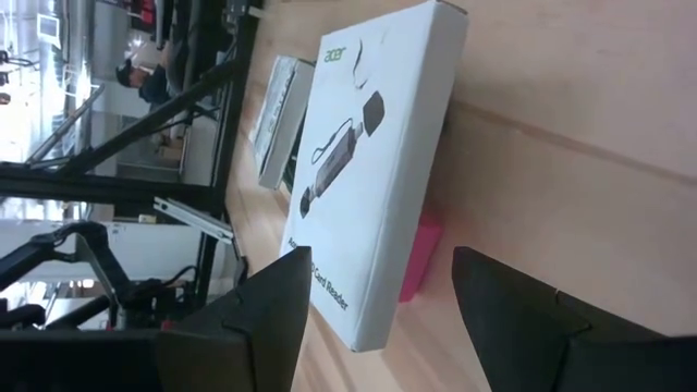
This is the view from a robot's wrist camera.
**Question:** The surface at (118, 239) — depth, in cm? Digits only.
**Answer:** 379

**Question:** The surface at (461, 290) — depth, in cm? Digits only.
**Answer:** 10

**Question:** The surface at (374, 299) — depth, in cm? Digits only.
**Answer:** 12

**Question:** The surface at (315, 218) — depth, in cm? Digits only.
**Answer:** 16

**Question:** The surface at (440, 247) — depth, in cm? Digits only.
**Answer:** 16

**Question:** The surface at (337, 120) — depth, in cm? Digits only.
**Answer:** 15

